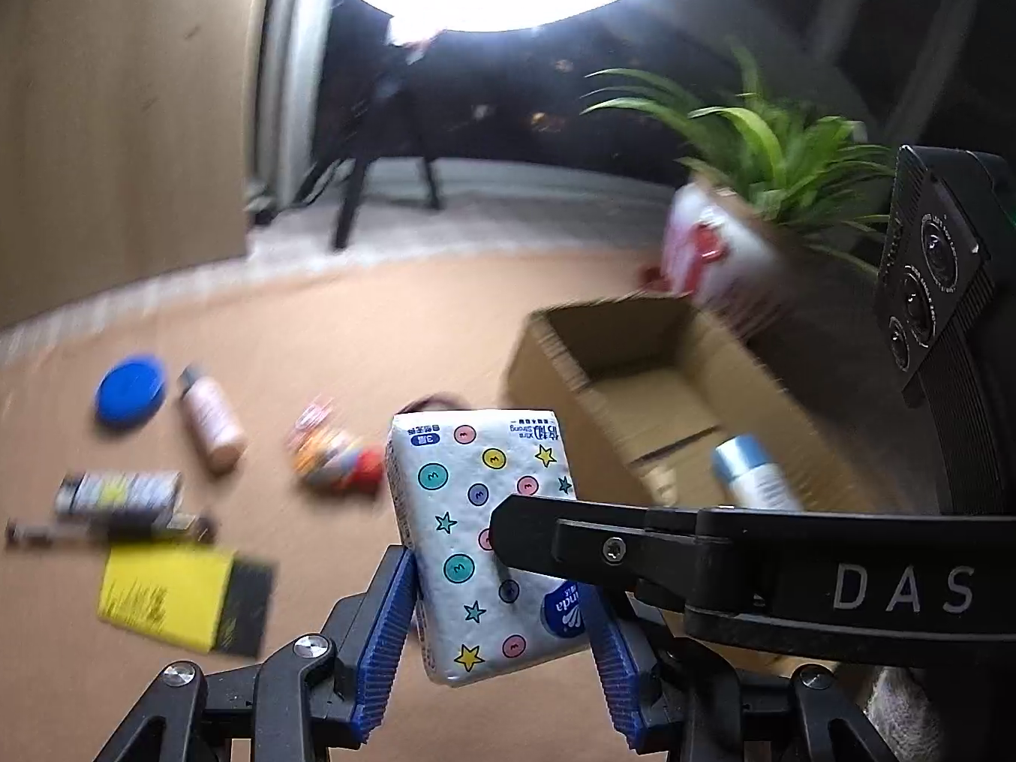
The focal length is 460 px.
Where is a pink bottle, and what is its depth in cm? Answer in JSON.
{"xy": [211, 417], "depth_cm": 21.6}
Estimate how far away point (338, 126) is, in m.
0.374
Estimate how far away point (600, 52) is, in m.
0.459
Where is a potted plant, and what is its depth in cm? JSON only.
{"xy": [757, 142], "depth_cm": 23.2}
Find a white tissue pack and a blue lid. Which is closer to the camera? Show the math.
White tissue pack: at (473, 525), depth: about 12.1 cm
Blue lid: at (129, 390), depth: about 21.5 cm
Depths: 12.1 < 21.5
Closer: white tissue pack
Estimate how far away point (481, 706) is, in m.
0.185
